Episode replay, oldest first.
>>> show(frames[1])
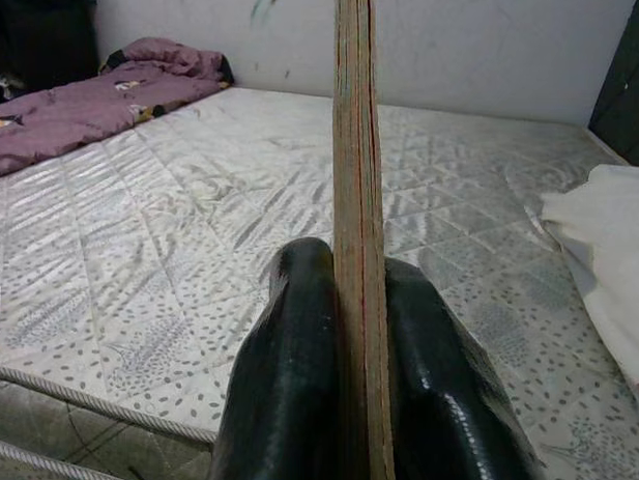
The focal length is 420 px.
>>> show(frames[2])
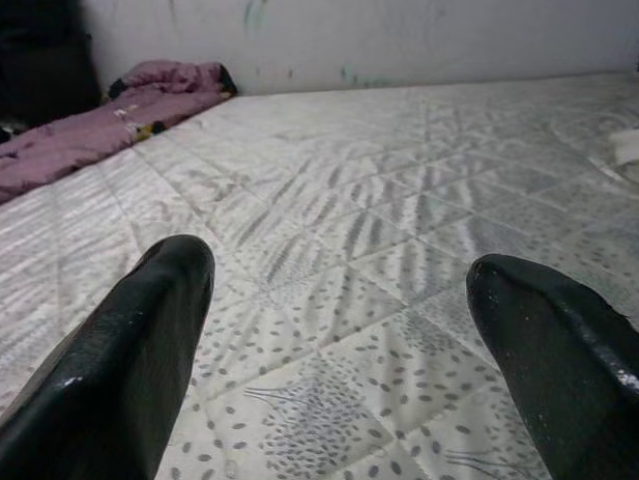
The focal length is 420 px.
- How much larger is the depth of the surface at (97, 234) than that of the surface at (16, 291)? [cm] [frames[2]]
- 12.0 cm
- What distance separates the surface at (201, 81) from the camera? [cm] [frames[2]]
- 144.8 cm
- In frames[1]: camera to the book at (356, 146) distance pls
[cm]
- 8.2 cm
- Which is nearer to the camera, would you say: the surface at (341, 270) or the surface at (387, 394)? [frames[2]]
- The surface at (387, 394)
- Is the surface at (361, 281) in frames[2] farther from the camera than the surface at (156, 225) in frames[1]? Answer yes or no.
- No
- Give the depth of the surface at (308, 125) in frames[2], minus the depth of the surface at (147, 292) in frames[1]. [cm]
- 50.2 cm
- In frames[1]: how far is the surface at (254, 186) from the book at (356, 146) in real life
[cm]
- 79.7 cm
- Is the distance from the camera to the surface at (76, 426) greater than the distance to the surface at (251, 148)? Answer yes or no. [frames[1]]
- No
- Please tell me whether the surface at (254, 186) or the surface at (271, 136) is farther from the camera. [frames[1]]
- The surface at (271, 136)
